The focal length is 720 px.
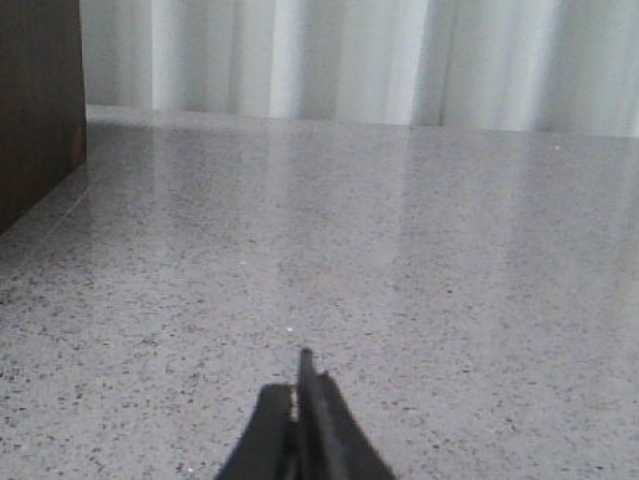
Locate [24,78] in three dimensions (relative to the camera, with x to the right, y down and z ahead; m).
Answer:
(-0.179, -0.098, 0.433)

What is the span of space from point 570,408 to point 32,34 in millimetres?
370

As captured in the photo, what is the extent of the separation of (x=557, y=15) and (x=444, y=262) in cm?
41.7

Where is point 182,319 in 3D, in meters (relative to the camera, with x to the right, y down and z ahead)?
(-0.066, 0.038, 0.346)

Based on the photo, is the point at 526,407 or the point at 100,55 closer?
the point at 526,407

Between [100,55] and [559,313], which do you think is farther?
[100,55]

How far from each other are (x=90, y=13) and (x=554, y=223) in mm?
510

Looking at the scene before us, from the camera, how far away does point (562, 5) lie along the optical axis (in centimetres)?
73.4

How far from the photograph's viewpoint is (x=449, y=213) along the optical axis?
0.52m

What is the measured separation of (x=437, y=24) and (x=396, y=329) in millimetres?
474

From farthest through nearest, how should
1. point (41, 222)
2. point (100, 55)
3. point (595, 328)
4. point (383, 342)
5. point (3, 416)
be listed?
point (100, 55) > point (41, 222) > point (595, 328) > point (383, 342) > point (3, 416)

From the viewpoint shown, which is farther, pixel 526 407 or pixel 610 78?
pixel 610 78

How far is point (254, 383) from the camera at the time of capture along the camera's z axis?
30.1 cm

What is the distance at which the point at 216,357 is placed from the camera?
31.8cm

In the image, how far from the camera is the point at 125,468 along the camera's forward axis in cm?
24.7

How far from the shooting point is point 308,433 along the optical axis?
0.09m

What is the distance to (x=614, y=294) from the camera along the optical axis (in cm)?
41.3

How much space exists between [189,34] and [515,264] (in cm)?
45.5

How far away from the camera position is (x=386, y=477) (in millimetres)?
84

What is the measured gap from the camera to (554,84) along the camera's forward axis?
0.77 metres

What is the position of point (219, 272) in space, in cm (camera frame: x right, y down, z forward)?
(-5.6, 1.8, 39.8)

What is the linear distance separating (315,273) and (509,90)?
0.45m

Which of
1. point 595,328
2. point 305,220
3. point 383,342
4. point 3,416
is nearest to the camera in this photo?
point 3,416
